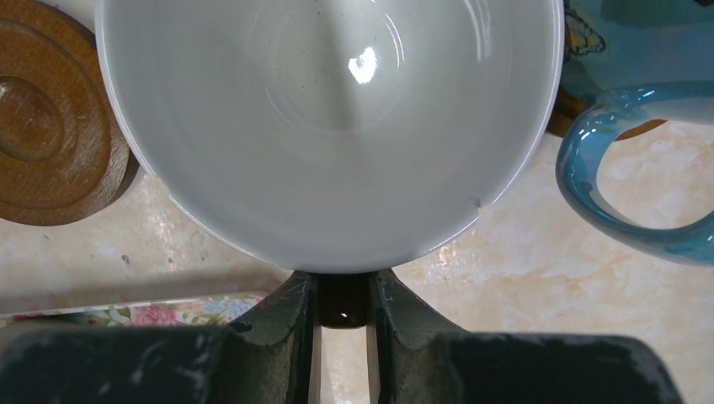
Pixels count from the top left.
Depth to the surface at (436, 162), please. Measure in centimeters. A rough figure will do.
The depth is 11 cm.

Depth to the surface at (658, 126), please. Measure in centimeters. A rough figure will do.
Maybe 17 cm.

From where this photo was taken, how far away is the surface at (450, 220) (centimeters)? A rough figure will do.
It's roughly 10 cm from the lens.

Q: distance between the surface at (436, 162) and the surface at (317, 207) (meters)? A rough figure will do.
Looks like 0.04 m.

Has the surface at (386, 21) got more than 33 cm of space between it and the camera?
nope

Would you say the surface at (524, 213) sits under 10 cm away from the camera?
nope

